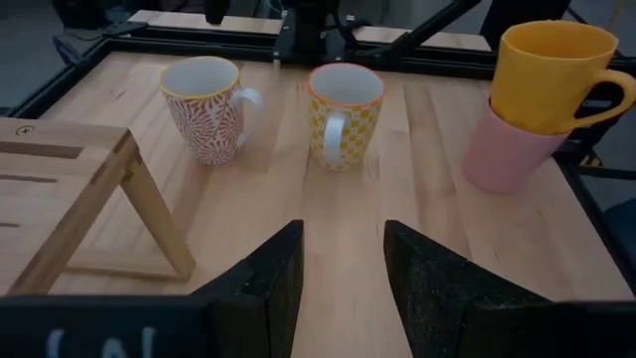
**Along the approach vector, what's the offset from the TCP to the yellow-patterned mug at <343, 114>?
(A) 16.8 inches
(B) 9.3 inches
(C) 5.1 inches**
B

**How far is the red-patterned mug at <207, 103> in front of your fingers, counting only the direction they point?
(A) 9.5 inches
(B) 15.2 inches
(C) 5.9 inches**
A

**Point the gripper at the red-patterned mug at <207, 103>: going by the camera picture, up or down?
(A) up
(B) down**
A

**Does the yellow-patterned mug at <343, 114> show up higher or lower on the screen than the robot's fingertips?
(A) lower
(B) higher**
B

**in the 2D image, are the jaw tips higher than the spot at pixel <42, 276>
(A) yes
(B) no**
A

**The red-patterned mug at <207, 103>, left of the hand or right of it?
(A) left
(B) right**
A

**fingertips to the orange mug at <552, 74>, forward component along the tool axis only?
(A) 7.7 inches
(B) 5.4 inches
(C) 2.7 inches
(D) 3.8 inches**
A

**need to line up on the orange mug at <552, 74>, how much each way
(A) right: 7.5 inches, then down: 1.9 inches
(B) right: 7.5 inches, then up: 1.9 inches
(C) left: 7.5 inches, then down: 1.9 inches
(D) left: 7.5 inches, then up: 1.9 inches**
B

